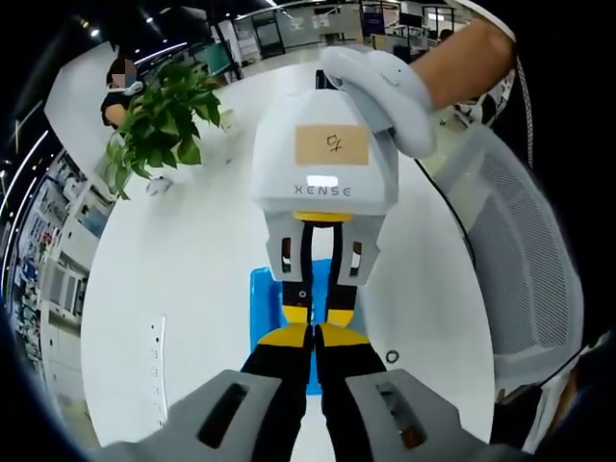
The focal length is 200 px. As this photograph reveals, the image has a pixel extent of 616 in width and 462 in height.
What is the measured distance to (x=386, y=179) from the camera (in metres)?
0.069

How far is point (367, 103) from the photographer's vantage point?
0.219 ft

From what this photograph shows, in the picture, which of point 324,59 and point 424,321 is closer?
point 324,59

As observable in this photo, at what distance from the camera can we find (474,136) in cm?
24.7

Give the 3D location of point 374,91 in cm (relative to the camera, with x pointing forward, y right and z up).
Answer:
(6.1, 2.3, 5.3)

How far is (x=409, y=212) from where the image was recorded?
0.333m

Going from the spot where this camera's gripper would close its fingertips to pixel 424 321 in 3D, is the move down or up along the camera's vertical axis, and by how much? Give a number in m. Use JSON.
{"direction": "down", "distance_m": 0.068}

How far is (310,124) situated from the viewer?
0.067m

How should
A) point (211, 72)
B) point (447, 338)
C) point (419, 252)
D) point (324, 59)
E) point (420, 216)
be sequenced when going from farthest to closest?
point (211, 72), point (420, 216), point (419, 252), point (447, 338), point (324, 59)

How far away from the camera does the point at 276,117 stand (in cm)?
7.1

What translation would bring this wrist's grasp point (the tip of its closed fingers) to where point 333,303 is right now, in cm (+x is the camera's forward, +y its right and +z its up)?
(3.7, 1.3, 0.3)

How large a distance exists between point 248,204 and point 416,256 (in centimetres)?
33.2

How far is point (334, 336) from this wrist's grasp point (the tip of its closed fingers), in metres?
0.026

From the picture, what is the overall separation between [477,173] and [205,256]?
1.793 ft

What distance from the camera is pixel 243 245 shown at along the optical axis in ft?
1.165

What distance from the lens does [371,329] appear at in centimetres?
24.8

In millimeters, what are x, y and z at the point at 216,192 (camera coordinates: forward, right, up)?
(453, -236, 99)

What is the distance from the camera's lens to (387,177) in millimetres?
70

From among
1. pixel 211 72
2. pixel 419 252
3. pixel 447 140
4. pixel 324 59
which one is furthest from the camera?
pixel 447 140

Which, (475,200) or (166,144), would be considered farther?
(166,144)

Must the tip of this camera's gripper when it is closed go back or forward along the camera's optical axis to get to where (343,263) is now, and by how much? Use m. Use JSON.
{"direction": "forward", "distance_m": 0.031}

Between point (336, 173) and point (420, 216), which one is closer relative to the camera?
point (336, 173)

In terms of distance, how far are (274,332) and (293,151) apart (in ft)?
0.283

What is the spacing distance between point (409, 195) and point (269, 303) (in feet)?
1.015

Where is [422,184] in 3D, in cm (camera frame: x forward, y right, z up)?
(36.0, 22.0, 9.6)

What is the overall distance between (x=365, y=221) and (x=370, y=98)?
86 mm

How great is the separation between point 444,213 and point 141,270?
688 mm
